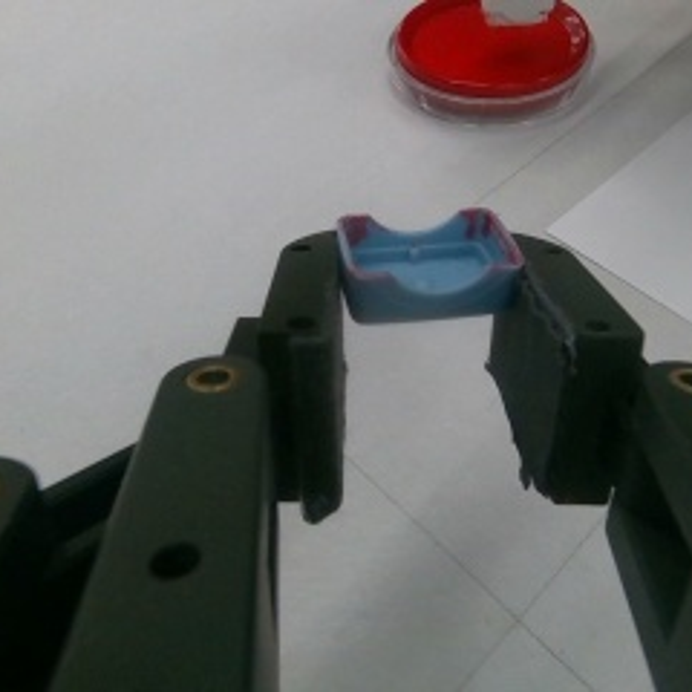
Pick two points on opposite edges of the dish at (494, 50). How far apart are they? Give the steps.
Real size ~ 7.4 cm
Edges: (393, 59), (589, 59)
Size in the image = 589 - 393 = 196 px
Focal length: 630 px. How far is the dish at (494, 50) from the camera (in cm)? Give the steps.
Depth = focal length * real size / size in the image = 630 * 7.4 / 196 = 23.8 cm
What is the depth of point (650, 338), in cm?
17.6
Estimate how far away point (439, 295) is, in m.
0.08
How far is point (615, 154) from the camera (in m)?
0.22
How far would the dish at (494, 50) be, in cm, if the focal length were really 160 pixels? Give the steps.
Depth = focal length * real size / size in the image = 160 * 7.4 / 196 = 6.0 cm
